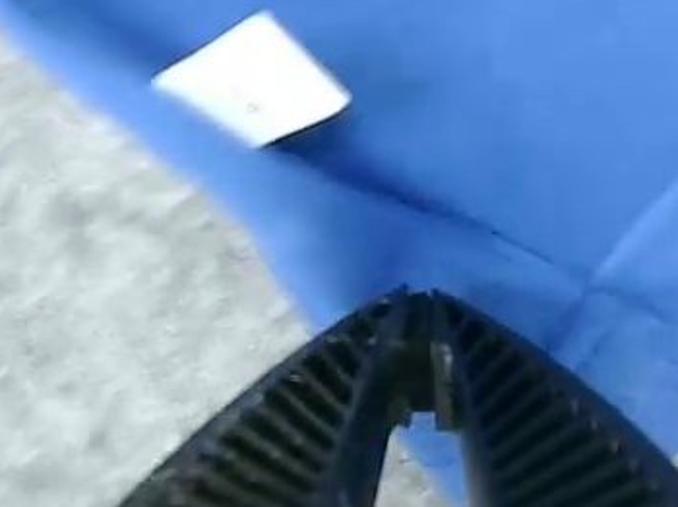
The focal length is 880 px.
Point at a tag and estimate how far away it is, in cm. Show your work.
Location: (252, 82)
Opposite edges: (219, 37), (283, 139)
Apparent span = √((283 − 219)² + (139 − 37)²) = 120 px
Actual span ≈ 1.8 cm
Depth = focal length × actual span ÷ apparent span = 880 × 1.8 ÷ 120 = 13.2 cm
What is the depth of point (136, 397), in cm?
17.4
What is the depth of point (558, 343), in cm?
15.1
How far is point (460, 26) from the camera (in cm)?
12.9
